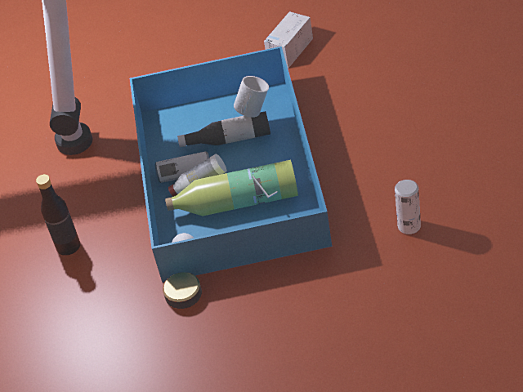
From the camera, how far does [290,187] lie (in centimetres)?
284.2

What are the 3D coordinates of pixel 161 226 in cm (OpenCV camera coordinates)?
(-24.0, 7.3, 289.1)

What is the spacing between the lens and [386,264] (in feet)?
8.924

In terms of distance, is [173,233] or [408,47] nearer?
[173,233]

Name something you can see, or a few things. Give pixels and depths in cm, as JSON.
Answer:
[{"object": "can", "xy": [182, 290], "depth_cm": 270.3}]

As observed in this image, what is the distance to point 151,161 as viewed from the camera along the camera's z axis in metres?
3.051

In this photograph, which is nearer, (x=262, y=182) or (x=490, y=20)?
(x=262, y=182)

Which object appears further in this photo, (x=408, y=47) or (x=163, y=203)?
(x=408, y=47)

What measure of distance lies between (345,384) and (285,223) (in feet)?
1.305

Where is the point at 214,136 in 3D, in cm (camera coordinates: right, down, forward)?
(-11.7, -14.8, 301.6)

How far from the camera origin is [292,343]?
2605 mm

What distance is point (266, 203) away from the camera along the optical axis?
2895 mm

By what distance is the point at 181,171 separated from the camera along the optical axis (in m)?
2.958

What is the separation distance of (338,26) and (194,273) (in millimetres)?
925

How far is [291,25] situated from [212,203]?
2.119 feet

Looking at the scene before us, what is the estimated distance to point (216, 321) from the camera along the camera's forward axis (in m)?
2.674

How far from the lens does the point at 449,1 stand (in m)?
3.332

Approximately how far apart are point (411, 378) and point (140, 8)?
151.3cm
